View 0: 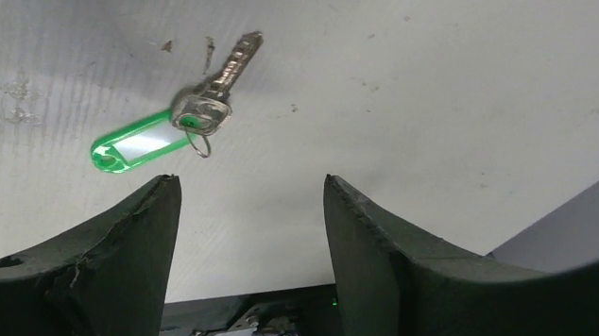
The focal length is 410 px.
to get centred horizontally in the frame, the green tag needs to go right.
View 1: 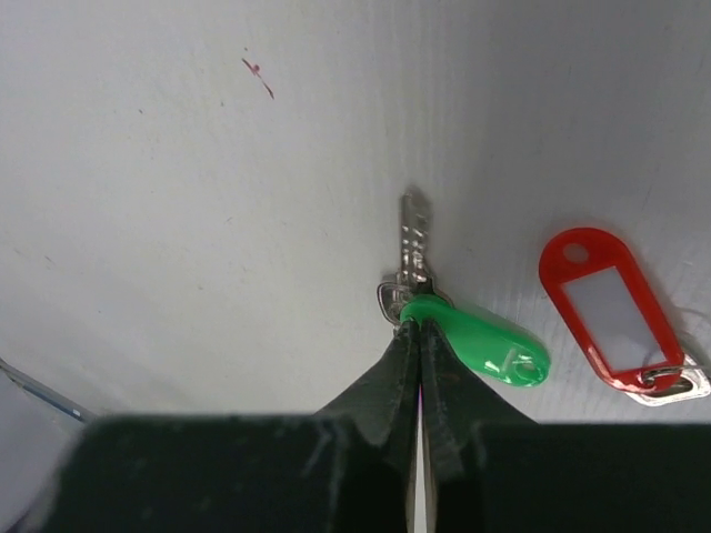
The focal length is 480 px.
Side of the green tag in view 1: right.
